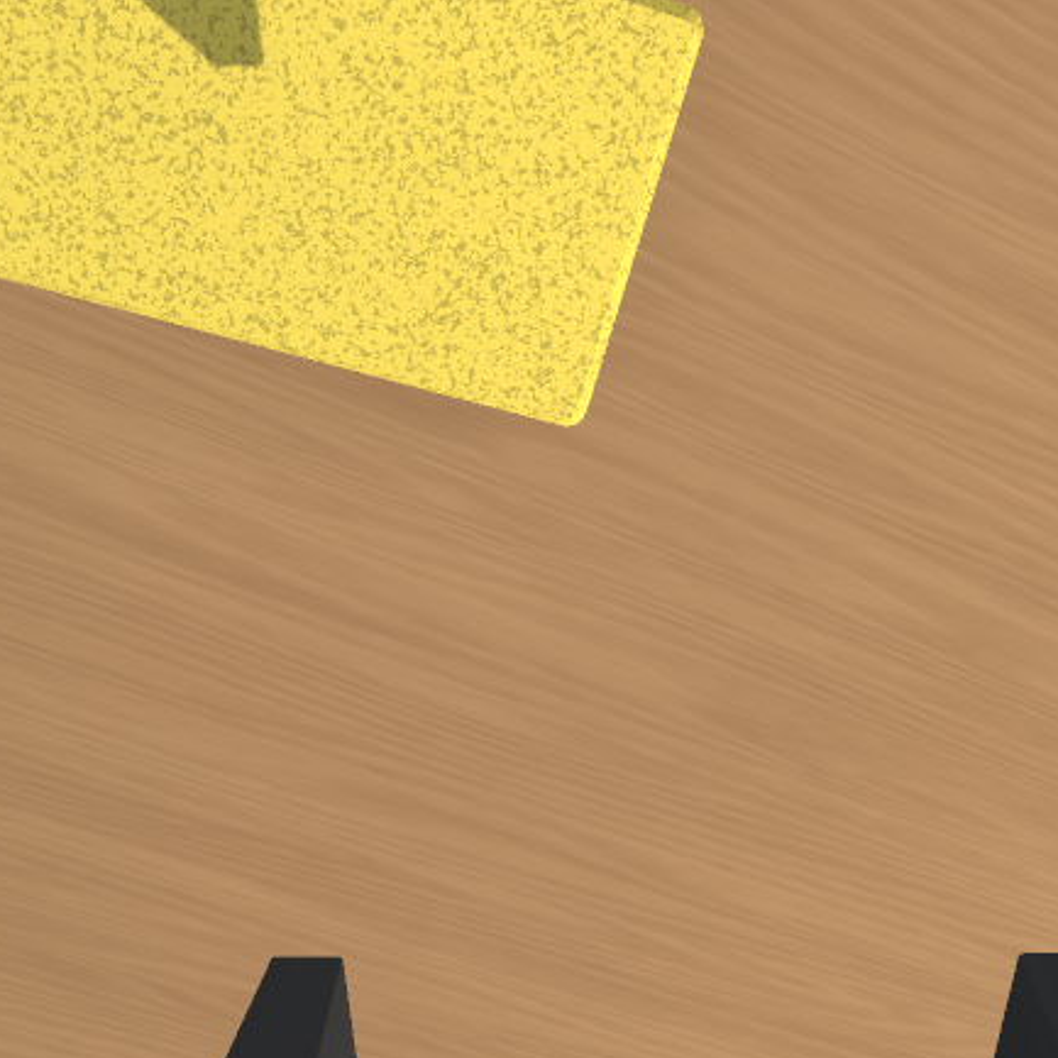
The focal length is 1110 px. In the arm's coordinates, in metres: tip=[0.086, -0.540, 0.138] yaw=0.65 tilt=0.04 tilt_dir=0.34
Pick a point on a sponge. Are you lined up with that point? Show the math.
Sponge: at (326, 162)
Where the gripper would land: (606, 490)
Gap right in the picture ≈ -0.047 m
Gap up in the picture ≈ 0.072 m
Picture right, in the arm's axes = (cos(yaw), sin(yaw)) = (cos(0.65), sin(0.65)) = (0.796, 0.605)
Picture up, in the arm's axes = (-sin(yaw), cos(yaw)) = (-0.605, 0.796)
Move = gap right × picture right + gap up × picture up = -0.047 × (0.796, 0.605) + 0.072 × (-0.605, 0.796) = (-0.081, 0.029) m
Target = tip + move = (0.086, -0.540) + (-0.081, 0.029) = (0.005, -0.511) m
Distance to move = √((-0.081)² + 0.029²) = 0.086 m
Lined up (within 0.02 m)? 0.086 ≥ 0.02, so no
